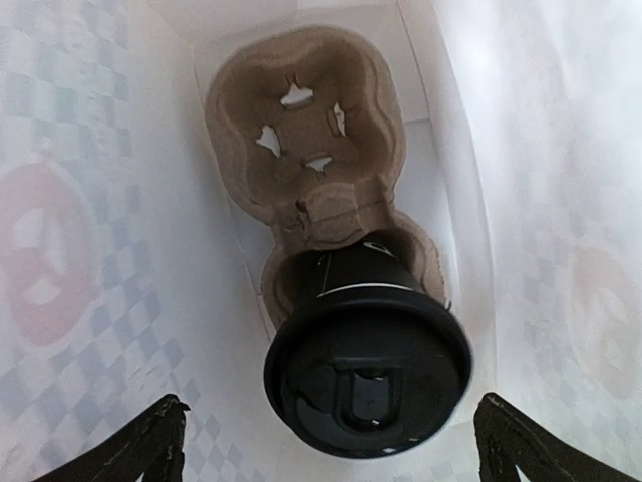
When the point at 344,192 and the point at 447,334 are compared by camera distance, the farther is the point at 344,192.
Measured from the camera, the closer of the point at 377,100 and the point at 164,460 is the point at 164,460.
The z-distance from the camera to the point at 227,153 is 7.1in.
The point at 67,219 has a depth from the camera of 3.6in.
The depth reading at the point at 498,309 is 9.4in.
